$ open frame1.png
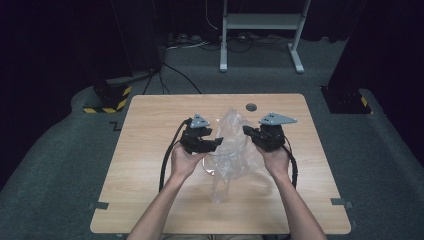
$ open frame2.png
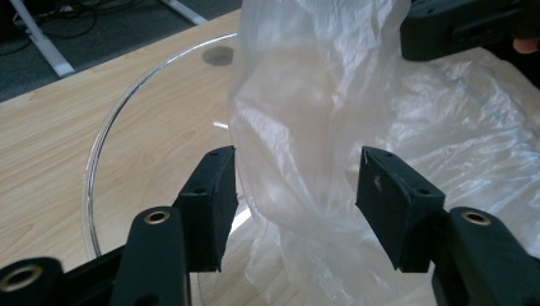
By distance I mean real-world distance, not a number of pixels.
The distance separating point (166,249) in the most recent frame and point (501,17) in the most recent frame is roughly 15.2cm.
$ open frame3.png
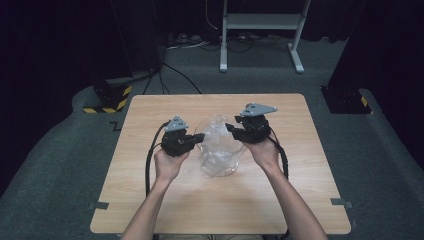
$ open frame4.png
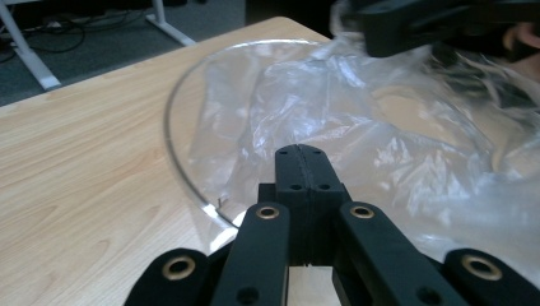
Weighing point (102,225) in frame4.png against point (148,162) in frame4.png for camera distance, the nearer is point (102,225) in frame4.png.
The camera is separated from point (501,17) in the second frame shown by 11.5cm.
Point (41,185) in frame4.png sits 26.9cm from the camera.
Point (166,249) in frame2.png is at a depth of 5.6cm.
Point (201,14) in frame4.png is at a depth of 205.7cm.
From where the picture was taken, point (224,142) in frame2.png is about 30.2cm away.
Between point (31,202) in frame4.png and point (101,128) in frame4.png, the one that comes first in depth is point (31,202) in frame4.png.
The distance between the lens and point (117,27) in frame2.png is 158.0cm.
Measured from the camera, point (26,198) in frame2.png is 24.8cm away.
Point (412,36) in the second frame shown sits 12.8cm from the camera.
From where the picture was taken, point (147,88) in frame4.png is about 38.8cm away.
